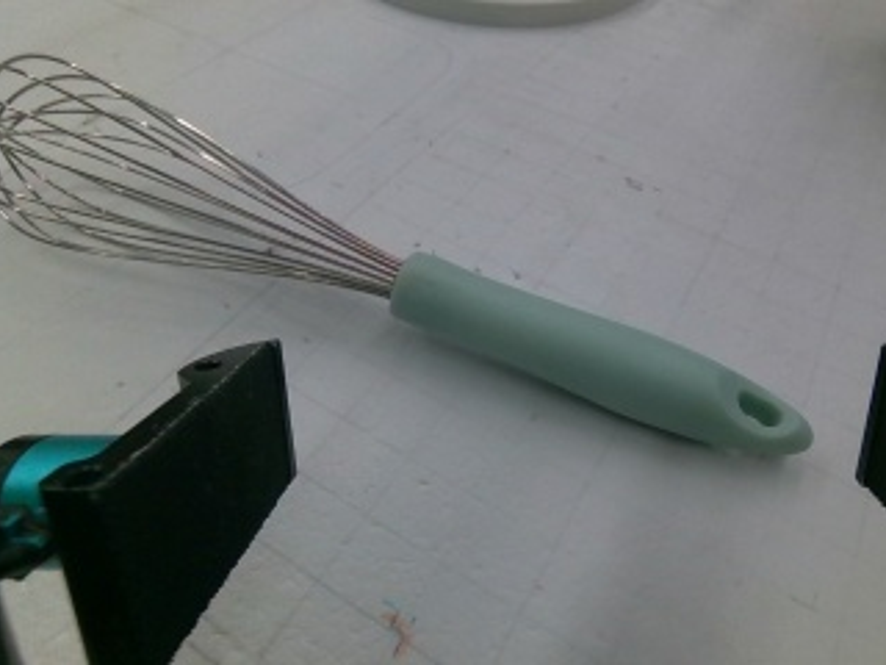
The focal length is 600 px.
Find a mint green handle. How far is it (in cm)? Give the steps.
Location: (607, 361)
Edges: (397, 278), (808, 443)
Size in pixels = √((808 − 397)² + (443 − 278)²) = 443 px
True size ≈ 12.8 cm
Distance from the camera = focal length × true size / size in pixels = 600 × 12.8 / 443 = 17.3 cm
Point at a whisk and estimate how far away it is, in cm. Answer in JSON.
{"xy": [101, 173], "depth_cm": 23.5}
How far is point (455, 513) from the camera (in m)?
0.163
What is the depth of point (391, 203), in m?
0.236
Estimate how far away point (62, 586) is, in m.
0.138
